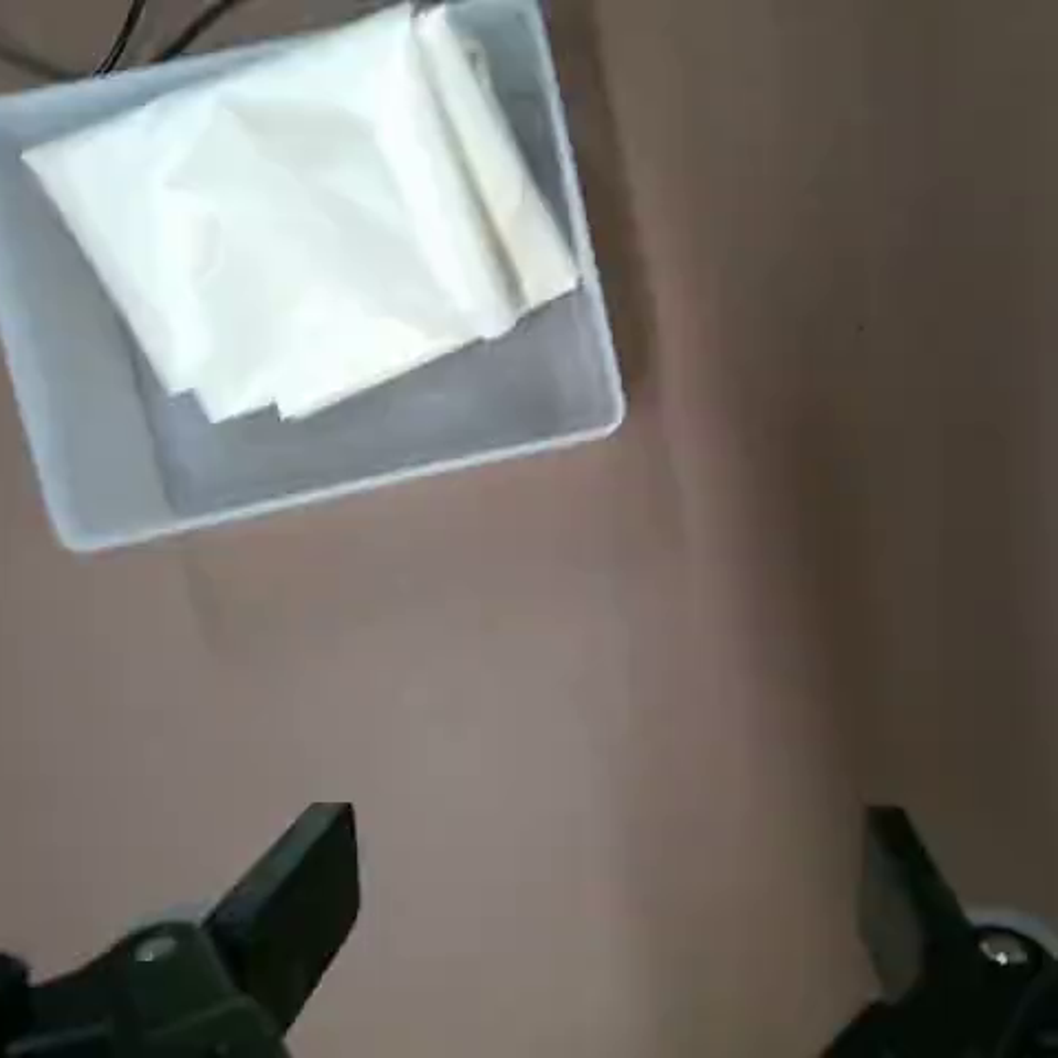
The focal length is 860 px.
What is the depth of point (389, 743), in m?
0.58
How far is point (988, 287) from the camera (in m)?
0.57
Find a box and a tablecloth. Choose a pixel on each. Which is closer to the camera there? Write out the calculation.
Box: at (329, 463), depth ~ 57.2 cm
Tablecloth: at (307, 210), depth ~ 48.3 cm
Compare the depths: 48.3 < 57.2
Answer: tablecloth
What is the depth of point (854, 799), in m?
0.60
